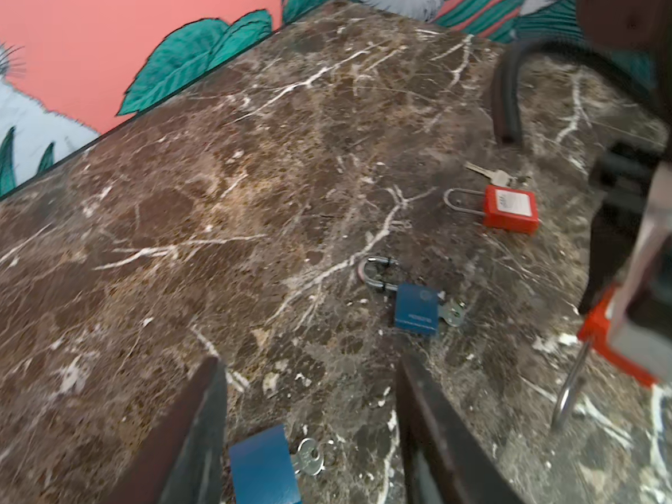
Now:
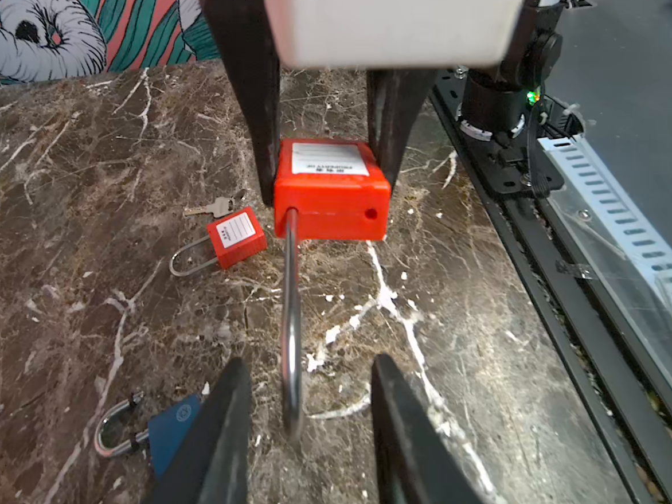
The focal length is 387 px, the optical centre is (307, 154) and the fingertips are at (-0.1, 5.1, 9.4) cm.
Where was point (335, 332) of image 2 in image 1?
[571, 340]
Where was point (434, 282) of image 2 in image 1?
out of view
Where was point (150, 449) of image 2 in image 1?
[394, 299]
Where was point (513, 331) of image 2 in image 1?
out of view
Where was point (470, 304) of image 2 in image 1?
out of view
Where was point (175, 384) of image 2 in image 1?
[420, 274]
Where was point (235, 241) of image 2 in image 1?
[508, 210]
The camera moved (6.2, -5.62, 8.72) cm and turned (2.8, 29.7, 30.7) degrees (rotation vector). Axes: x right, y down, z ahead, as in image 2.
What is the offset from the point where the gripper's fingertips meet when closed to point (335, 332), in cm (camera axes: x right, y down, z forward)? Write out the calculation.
In image 1: (571, 340)
Lens distortion: small
Without the rotation = (571, 340) rotated by (-2.8, -29.7, -30.7) degrees = (395, 237)
Shift in y = 237 − 332 = -95 px
Pixels from centre = 237 − 154 = 83 px
Depth = (focal length × move down − pixels from centre × move ahead) / shift = (387 × (-5.62) − 83 × 8.72) / (-95) = (-2174.94 − 723.76) / (-95) = -2898.7 / (-95) = 30.5 cm
Right of the camera ≈ 2.3 cm
Down from the camera ≈ 13.1 cm
From the fingertips = (right, down, depth) − fingertips = (2.3, 13.1, 30.5) − (-0.1, 5.1, 9.4) = (2.4, 8.0, 21.1) cm
Would the fingertips close on that exact spot? no
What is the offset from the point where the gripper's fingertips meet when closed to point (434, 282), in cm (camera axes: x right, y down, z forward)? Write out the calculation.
In image 1: out of view, so can't triangulate
Depth ≈ 32.4 cm
Right of the camera ≈ 10.7 cm
Down from the camera ≈ 10.1 cm
From the fingertips = (right, down, depth) − fingertips = (10.7, 10.1, 32.4) − (-0.1, 5.1, 9.4) = (10.8, 5.0, 23.0) cm
Would the fingertips close on that exact spot? no
